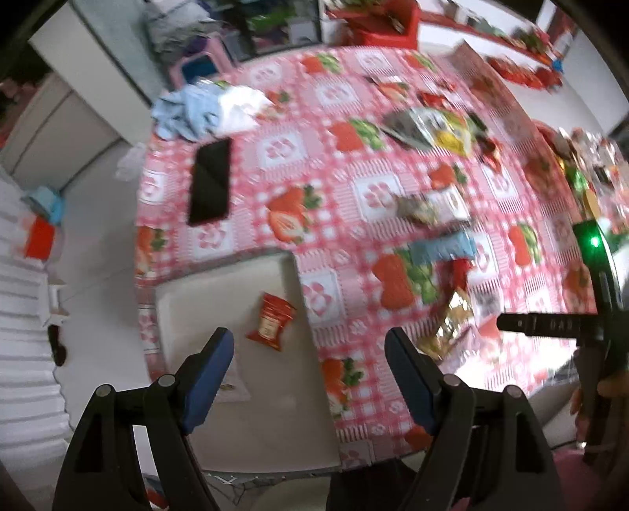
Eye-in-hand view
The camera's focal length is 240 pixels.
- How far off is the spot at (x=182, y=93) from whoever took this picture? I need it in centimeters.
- I'd say 30.9 cm.
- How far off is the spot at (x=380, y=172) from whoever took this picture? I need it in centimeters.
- I'd say 34.0 cm.
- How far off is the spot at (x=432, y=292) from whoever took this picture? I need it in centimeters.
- I'd say 30.2 cm.
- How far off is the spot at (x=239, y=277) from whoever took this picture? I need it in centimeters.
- I'd say 31.7 cm.
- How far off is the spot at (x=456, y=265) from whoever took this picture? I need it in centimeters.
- I'd say 28.9 cm.
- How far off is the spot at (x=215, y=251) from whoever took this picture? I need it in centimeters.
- I'd say 33.3 cm.
